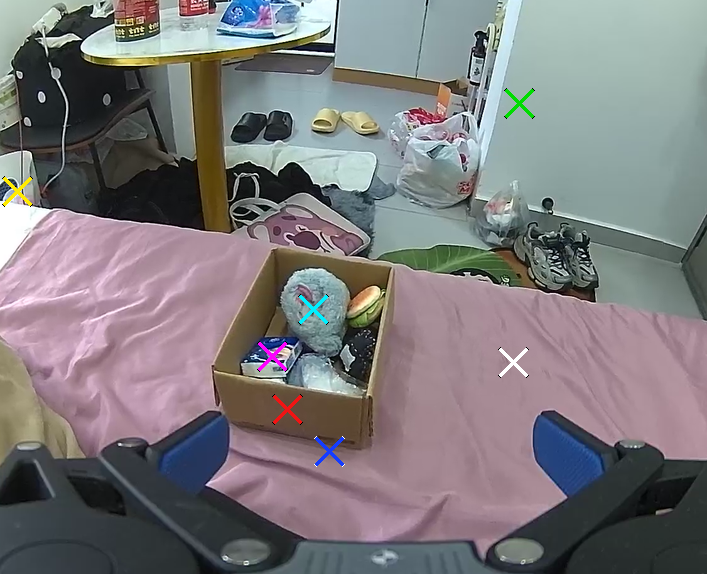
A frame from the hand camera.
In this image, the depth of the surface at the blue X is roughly 0.462 meters.
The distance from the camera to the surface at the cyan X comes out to 0.543 meters.
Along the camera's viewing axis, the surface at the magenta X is 0.499 meters out.
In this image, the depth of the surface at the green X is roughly 1.338 meters.
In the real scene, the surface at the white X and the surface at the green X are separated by 1.073 meters, point to point.
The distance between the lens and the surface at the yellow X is 1.043 meters.
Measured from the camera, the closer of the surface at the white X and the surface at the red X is the surface at the red X.
